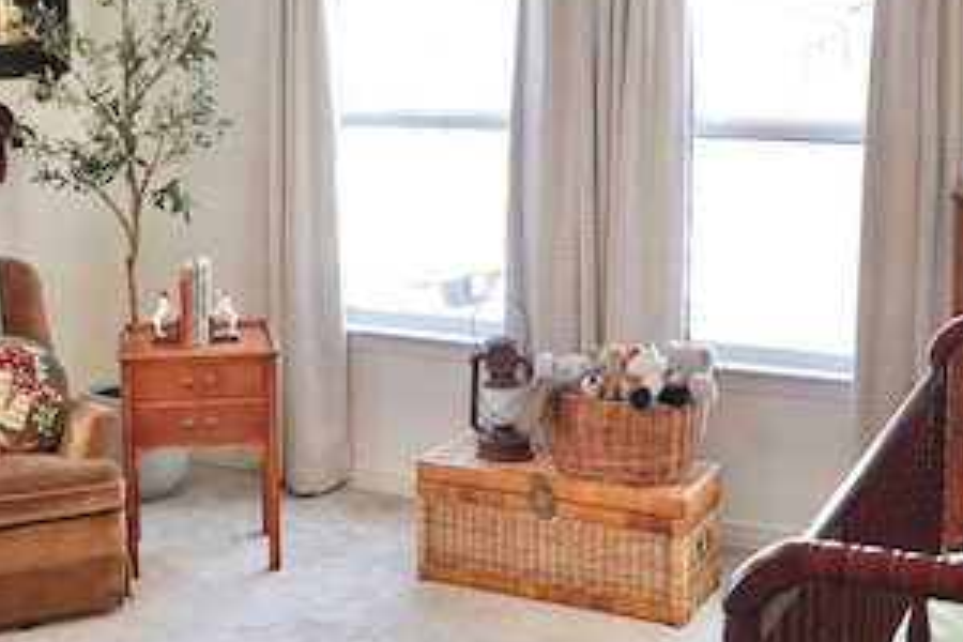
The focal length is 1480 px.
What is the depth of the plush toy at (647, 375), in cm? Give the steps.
Endpoints: (647, 344), (647, 407)
Physical size ≈ 16.4 cm
Apparent size = 407 - 344 = 63 px
Distance = focal length * physical size / apparent size = 1480 * 16.4 / 63 = 385.3 cm
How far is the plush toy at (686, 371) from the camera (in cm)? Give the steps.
Endpoints: (705, 344), (705, 410)
Physical size ≈ 17.3 cm
Apparent size = 410 - 344 = 66 px
Distance = focal length * physical size / apparent size = 1480 * 17.3 / 66 = 387.9 cm
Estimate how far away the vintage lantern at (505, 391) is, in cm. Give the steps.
Endpoints: (499, 337), (502, 462)
Physical size ≈ 34.3 cm
Apparent size = sqrt((502 - 499)^2 + (462 - 337)^2) = 125 px
Distance = focal length * physical size / apparent size = 1480 * 34.3 / 125 = 406.1 cm
